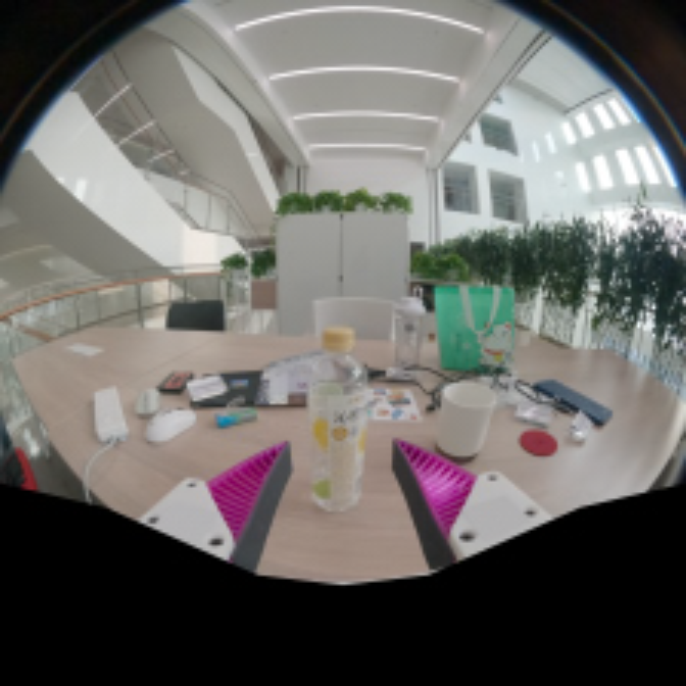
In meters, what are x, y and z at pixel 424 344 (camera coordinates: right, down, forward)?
(0.329, 0.011, 1.060)

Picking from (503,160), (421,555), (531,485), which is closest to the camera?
(421,555)

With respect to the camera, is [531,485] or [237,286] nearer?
[531,485]

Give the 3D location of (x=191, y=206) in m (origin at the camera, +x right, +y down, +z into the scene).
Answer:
(-2.886, -2.566, 4.002)

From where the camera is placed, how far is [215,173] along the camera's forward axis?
4.772 m

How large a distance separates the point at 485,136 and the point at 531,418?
8.219 meters

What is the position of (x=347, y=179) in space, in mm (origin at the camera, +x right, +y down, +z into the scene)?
(129, -4804, 6887)

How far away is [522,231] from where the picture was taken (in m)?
2.912

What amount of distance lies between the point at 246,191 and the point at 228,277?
3.605m

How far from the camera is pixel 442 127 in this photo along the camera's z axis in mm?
4721

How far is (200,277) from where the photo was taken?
14.024 feet

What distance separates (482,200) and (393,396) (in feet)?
24.333

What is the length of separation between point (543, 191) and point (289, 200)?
5665 millimetres

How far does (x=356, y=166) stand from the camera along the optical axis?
22.258 feet

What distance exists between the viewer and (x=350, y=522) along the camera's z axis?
266 mm

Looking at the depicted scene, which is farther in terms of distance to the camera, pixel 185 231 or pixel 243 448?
pixel 185 231

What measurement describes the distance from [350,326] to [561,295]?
9.127ft

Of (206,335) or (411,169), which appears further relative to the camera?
(411,169)

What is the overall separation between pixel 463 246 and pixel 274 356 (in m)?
4.970

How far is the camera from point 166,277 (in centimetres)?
350.2

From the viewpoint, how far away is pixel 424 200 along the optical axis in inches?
264.44

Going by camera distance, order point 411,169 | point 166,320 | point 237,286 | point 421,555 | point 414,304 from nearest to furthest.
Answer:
point 421,555 < point 414,304 < point 166,320 < point 237,286 < point 411,169

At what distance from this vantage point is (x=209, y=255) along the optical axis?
4.546 meters
